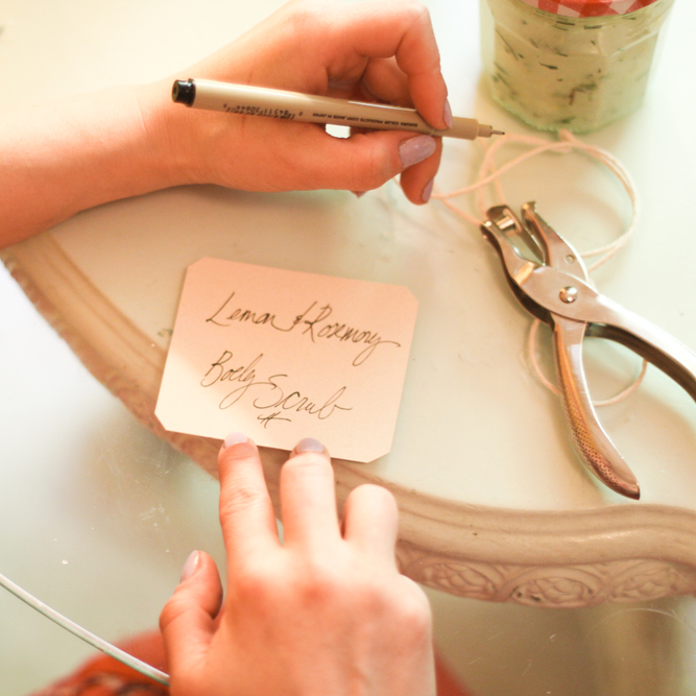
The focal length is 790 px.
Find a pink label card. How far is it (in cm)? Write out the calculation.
Position in the image: (288, 359)
Endpoints: (169, 349), (405, 367)
Span in pixels = sqrt((405 - 169)**2 + (367 - 349)**2) = 237 px
Physical span ~ 9.4 cm
Depth = focal length * physical span / span in pixels = 790 * 9.4 / 237 = 31.3 cm
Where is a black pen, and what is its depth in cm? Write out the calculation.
Position in the image: (313, 108)
Endpoints: (172, 89), (501, 133)
Span in pixels = sqrt((501 - 172)**2 + (133 - 89)**2) = 332 px
Physical span ~ 12.5 cm
Depth = focal length * physical span / span in pixels = 790 * 12.5 / 332 = 29.7 cm
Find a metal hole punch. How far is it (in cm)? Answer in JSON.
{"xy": [594, 317], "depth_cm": 30.1}
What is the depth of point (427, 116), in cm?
31.0
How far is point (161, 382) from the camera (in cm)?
31.0
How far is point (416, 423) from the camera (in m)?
0.304
